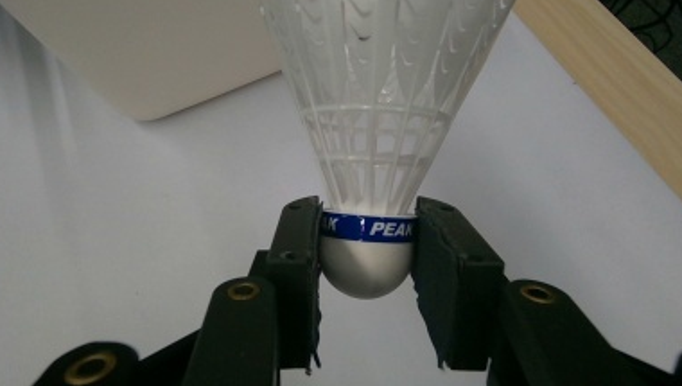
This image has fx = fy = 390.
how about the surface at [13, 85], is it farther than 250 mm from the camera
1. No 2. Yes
2. Yes
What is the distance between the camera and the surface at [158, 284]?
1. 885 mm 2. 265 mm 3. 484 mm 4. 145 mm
2. 265 mm
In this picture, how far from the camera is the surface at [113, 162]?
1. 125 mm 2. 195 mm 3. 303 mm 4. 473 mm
3. 303 mm
